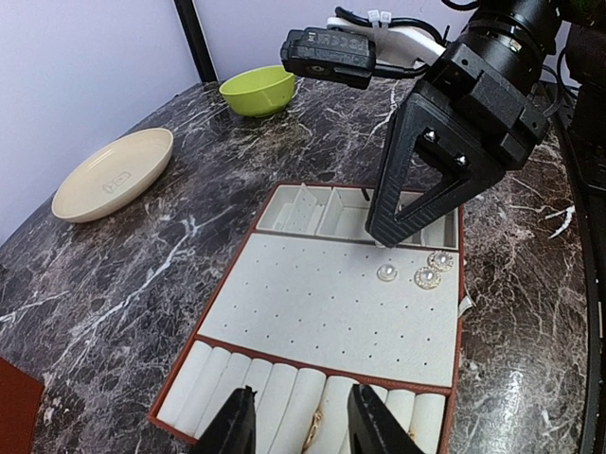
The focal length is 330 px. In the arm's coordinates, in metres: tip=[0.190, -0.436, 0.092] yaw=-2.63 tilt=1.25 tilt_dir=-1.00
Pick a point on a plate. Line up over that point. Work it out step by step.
Plate: at (123, 169)
Where the gripper would land: (324, 433)
Error right in the picture ≈ -0.270 m
Error up in the picture ≈ 0.338 m
Picture right, in the arm's axes = (cos(yaw), sin(yaw)) = (cos(-2.63), sin(-2.63)) = (-0.872, -0.490)
Picture up, in the arm's axes = (-sin(yaw), cos(yaw)) = (0.490, -0.872)
Move = error right * picture right + error up * picture up = -0.270 * (-0.872, -0.490) + 0.338 * (0.490, -0.872) = (0.401, -0.162) m
New position = tip + move = (0.190, -0.436) + (0.401, -0.162) = (0.591, -0.598) m
Length of the move = sqrt(0.401^2 + (-0.162)^2) = 0.432 m
Lined up to begin with (within 0.02 m)? 0.432 >= 0.02, so no
